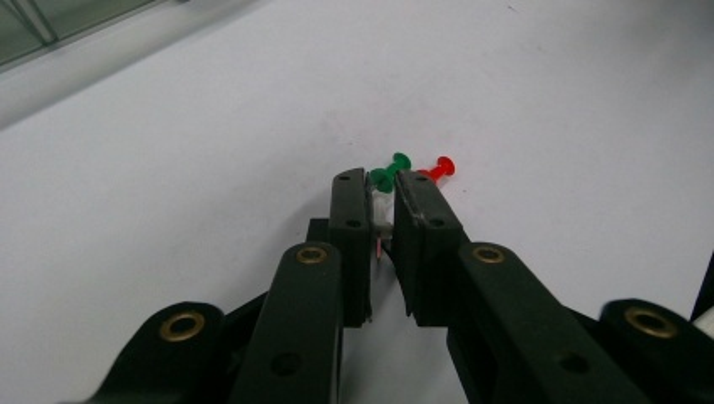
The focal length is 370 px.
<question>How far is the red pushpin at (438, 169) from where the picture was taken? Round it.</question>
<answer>About 5in from the camera.</answer>
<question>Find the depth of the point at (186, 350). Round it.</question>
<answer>2in, roughly.</answer>
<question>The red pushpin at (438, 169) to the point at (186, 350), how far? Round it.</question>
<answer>I'd say 4in.</answer>
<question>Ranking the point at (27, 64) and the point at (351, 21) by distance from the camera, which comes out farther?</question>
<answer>The point at (351, 21).</answer>
